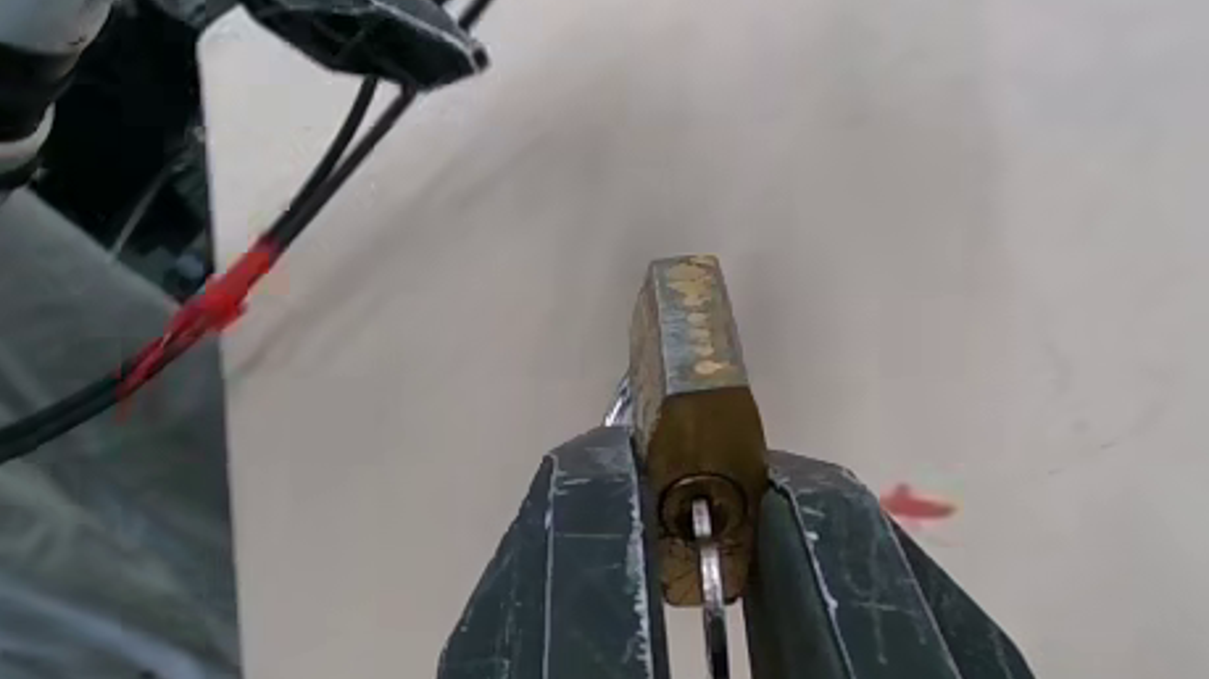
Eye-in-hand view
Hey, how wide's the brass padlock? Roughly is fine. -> 0.01m
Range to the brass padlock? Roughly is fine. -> 0.09m
